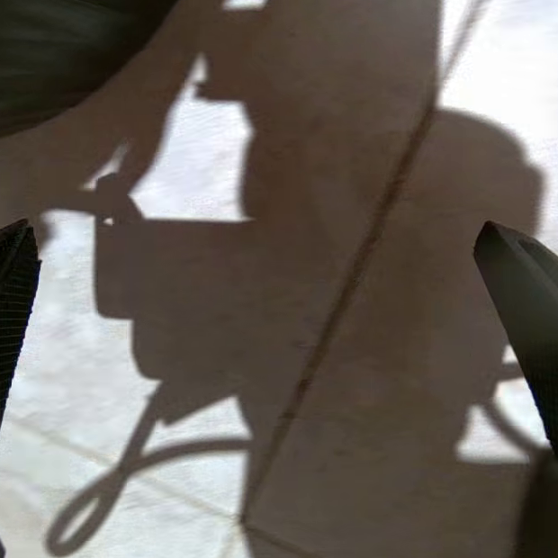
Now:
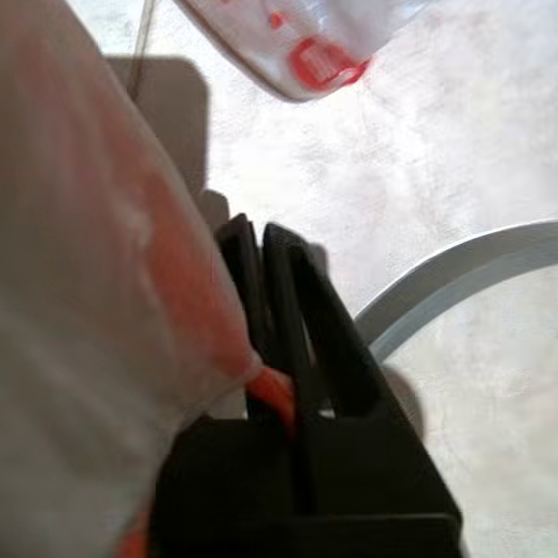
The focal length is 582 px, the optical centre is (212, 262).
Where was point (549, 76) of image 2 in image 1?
out of view
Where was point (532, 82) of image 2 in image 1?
out of view
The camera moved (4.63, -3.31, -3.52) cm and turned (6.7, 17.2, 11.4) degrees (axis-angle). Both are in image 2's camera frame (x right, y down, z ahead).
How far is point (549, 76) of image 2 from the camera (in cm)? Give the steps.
Same point in image 1: out of view, so can't triangulate
Depth by eye ≈ 20.7 cm
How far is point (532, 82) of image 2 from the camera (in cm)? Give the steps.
Same point in image 1: out of view, so can't triangulate
Depth by eye ≈ 20.6 cm
